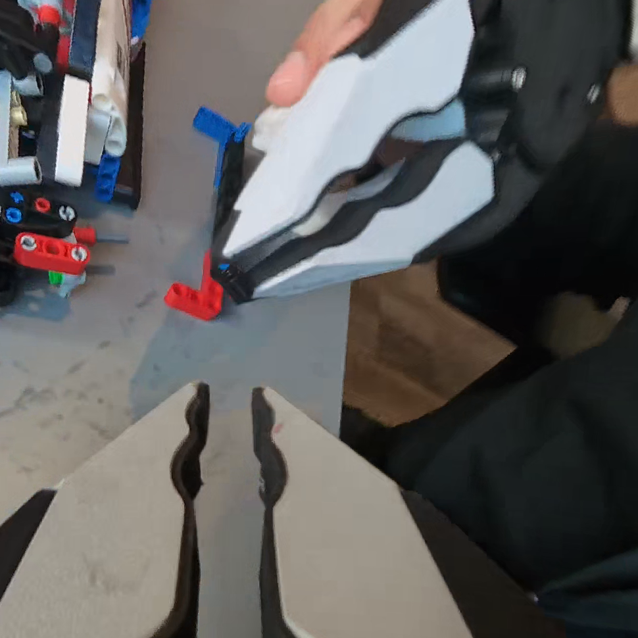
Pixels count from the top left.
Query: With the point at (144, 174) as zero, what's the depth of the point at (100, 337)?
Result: Around -0.058 meters, I think.
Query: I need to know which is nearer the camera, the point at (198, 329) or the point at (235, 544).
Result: The point at (235, 544) is nearer the lens.
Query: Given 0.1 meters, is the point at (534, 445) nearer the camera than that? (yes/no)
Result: no
